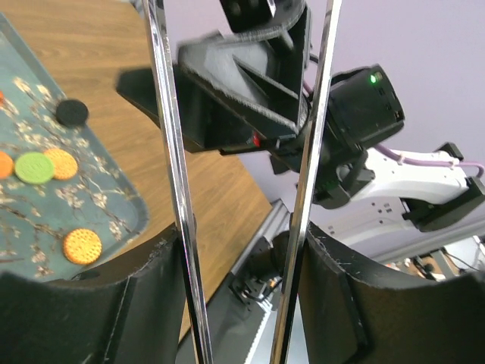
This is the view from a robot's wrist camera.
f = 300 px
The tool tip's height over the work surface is 320 millimetres.
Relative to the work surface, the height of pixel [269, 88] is 354 millimetres.
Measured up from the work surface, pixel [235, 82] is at 347 millimetres.
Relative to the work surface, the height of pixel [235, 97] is 343 millimetres.
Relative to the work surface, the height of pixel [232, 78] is 347 millimetres.
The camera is 401 millimetres above the work surface.
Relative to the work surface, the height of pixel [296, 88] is 364 millimetres.
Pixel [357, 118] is 377 millimetres above the work surface.
